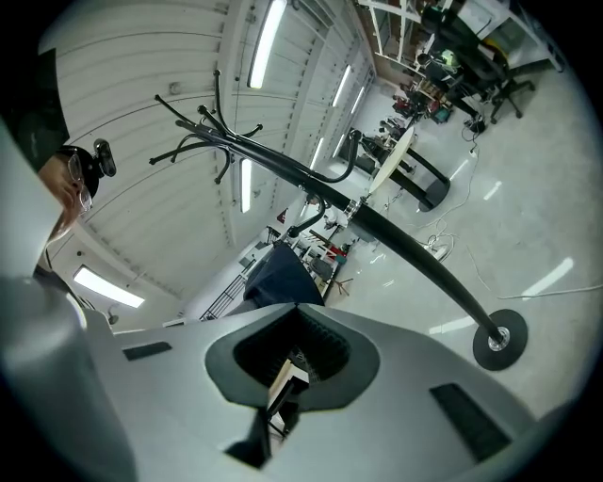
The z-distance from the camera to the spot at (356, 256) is 3.186 meters.
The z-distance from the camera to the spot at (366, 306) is 1.596 meters.
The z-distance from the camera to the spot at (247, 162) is 2.013 meters.
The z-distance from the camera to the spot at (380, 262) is 1.992 meters.
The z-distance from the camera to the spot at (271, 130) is 2.529 meters.
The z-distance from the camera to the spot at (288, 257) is 0.235 meters.
